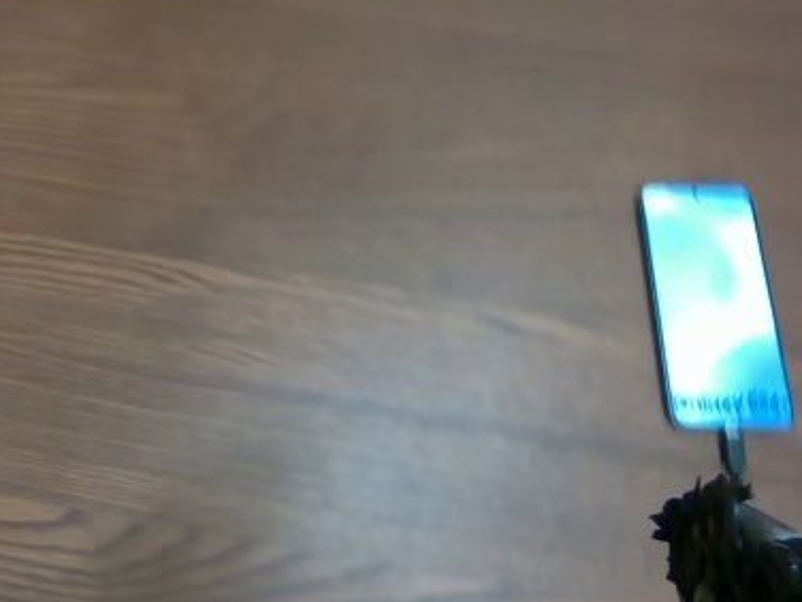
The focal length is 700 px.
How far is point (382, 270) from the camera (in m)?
0.45
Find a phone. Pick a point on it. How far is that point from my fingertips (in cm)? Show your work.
Where the fingertips would meet: at (294, 534), depth ≈ 9.5 cm
Phone: at (728, 385), depth ≈ 42.3 cm
Ahead = object depth - fingertip depth = 42.3 - 9.5 = 32.8 cm
Right of the fingertips ≈ 26.4 cm
Down from the fingertips ≈ 2.6 cm
Total distance = √(ahead² + right² + down²) = √(32.8² + 26.4² + 2.6²) = 42.2 cm
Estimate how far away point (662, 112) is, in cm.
49.4
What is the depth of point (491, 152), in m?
0.48
